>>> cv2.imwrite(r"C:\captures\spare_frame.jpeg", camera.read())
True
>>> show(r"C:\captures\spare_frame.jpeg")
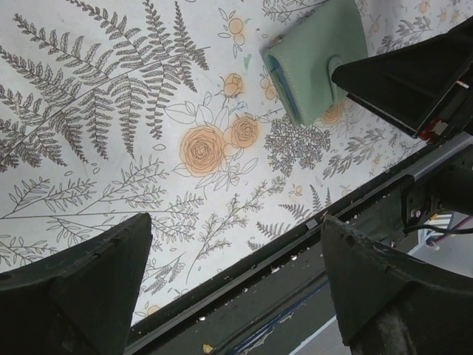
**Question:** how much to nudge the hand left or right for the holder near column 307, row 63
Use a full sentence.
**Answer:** Taken left-right from the claw, the holder near column 307, row 63 is located 0.061m right.

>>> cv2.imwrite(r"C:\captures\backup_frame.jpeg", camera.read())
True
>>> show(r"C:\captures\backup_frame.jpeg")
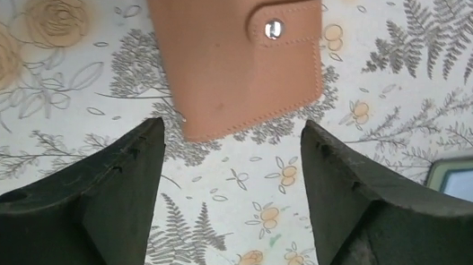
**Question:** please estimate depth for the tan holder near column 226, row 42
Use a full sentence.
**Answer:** From the look of it, the tan holder near column 226, row 42 is 0.182m from the camera.

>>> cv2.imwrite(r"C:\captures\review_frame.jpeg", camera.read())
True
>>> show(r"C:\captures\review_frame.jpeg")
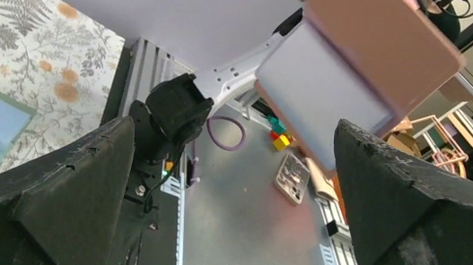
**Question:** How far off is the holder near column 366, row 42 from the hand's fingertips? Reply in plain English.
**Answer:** Distance from the fingertips to the holder near column 366, row 42: 0.102m.

